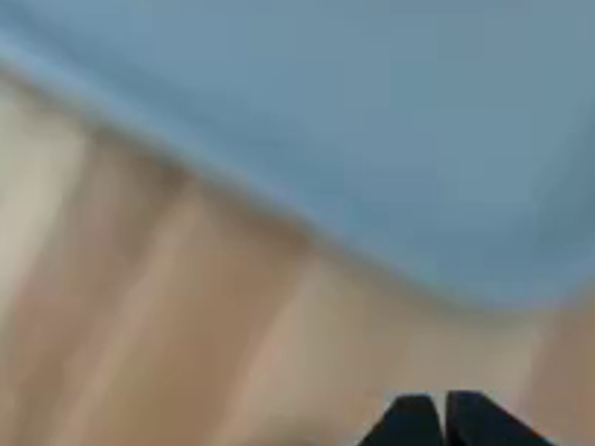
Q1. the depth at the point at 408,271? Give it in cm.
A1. 30.3

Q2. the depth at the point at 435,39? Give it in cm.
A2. 32.1

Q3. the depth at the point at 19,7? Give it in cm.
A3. 29.5

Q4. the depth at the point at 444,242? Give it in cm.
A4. 31.7

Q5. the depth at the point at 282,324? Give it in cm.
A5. 30.7

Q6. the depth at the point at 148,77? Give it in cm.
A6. 30.1

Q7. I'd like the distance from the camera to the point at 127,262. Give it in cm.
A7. 29.9

